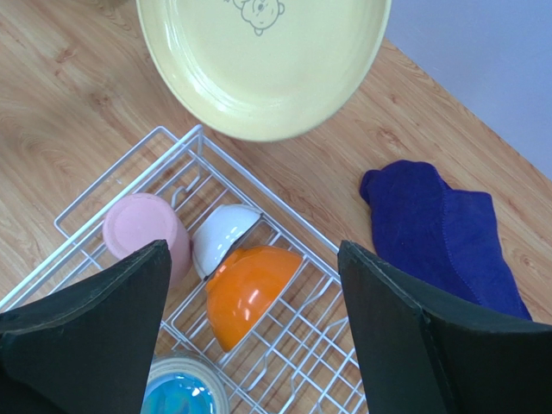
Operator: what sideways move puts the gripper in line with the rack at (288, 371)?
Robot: right: 3.9 centimeters
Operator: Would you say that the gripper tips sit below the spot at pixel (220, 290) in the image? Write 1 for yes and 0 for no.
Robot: 0
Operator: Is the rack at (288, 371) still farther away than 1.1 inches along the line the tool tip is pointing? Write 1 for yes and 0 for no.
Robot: 1
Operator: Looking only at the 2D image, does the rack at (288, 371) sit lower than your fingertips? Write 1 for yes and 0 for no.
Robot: 1
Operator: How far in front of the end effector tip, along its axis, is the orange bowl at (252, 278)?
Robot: about 7.8 centimeters
